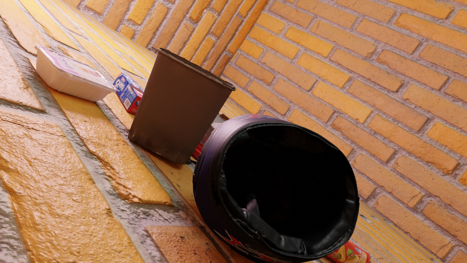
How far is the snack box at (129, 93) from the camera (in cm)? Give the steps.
Edges: (113, 82), (139, 103)
Actual size: about 10.3 cm
Size in the image = sqrt((139 - 113)^2 + (103 - 82)^2) = 33 px
Focal length: about 330 px
Distance = focal length * actual size / size in the image = 330 * 10.3 / 33 = 103.0 cm
